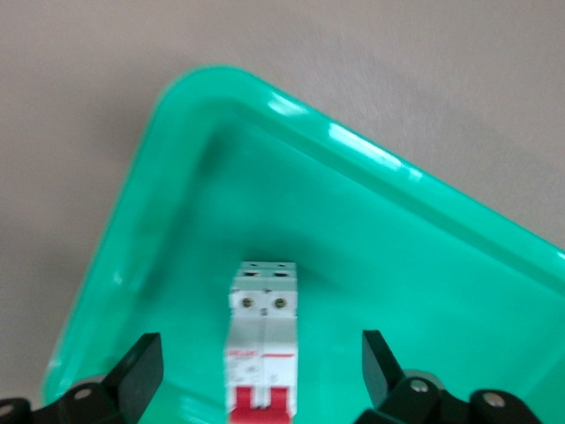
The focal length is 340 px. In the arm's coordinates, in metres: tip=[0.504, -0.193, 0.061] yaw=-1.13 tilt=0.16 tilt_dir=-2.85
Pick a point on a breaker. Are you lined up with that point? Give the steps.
Breaker: at (262, 352)
Spot straight below the gripper: (263, 327)
Error right in the picture ≈ 0.000 m
Error up in the picture ≈ -0.008 m
Picture right, in the arm's axes = (cos(yaw), sin(yaw)) = (cos(-1.13), sin(-1.13)) = (0.427, -0.904)
Picture up, in the arm's axes = (-sin(yaw), cos(yaw)) = (0.904, 0.427)
Move = error right × picture right + error up × picture up = 0.000 × (0.427, -0.904) + (-0.008) × (0.904, 0.427) = (-0.007, -0.003) m
New position = tip + move = (0.504, -0.193) + (-0.007, -0.003) = (0.497, -0.196) m
Length of the move = √((-0.007)² + (-0.003)²) = 0.008 m
Lined up (within 0.02 m)? 0.008 < 0.02, so yes
